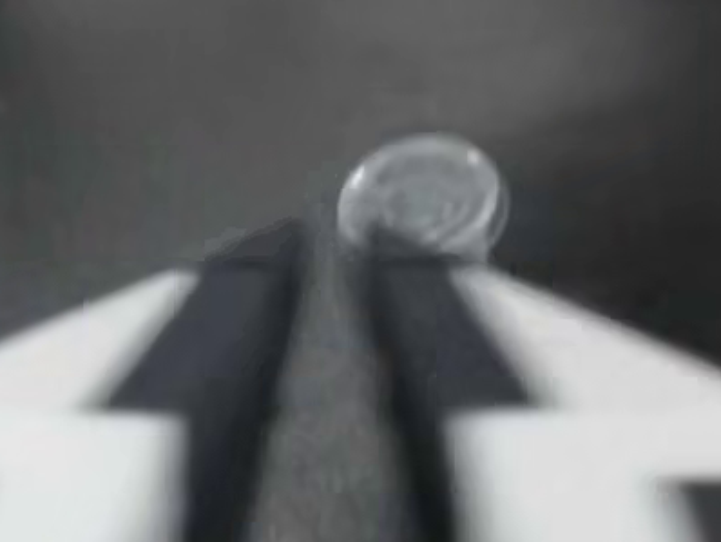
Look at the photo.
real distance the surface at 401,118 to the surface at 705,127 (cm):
10
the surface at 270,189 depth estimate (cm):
38
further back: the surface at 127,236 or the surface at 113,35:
surface at 113,35
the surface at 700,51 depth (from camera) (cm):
38
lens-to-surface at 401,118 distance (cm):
39
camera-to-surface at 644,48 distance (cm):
39
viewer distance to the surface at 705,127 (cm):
35
